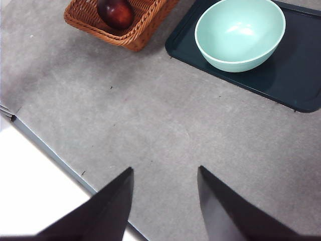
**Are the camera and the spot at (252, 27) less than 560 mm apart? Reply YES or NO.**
YES

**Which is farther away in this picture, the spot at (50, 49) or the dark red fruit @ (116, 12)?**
the spot at (50, 49)

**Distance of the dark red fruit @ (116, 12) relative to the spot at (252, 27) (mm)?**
238 mm

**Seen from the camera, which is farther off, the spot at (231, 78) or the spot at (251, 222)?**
the spot at (231, 78)

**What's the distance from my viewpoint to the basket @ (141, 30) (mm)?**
368 mm

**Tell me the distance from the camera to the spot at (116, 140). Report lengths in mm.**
373 mm

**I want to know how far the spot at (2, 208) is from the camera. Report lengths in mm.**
385 mm

